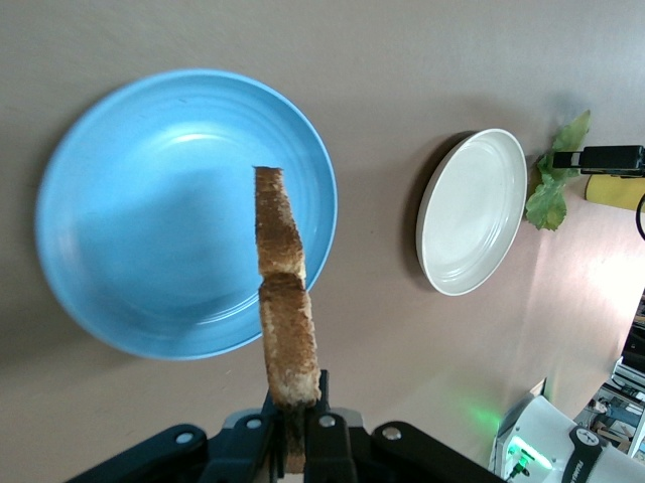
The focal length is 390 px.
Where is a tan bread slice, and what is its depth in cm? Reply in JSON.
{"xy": [285, 304], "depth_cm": 12.9}
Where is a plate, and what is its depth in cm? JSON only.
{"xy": [146, 206], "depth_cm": 24.9}
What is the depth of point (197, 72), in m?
0.228
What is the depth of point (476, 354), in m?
0.620
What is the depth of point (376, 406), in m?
0.492
